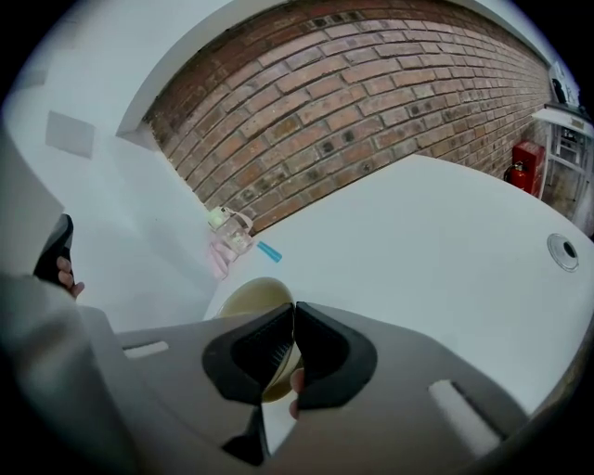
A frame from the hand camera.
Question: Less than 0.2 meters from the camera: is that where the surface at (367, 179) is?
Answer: no

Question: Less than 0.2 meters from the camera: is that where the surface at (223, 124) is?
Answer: no

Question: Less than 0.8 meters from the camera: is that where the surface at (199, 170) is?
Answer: yes

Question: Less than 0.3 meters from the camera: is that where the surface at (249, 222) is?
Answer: no

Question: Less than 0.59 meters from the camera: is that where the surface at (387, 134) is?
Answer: yes

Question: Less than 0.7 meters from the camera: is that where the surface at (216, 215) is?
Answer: yes

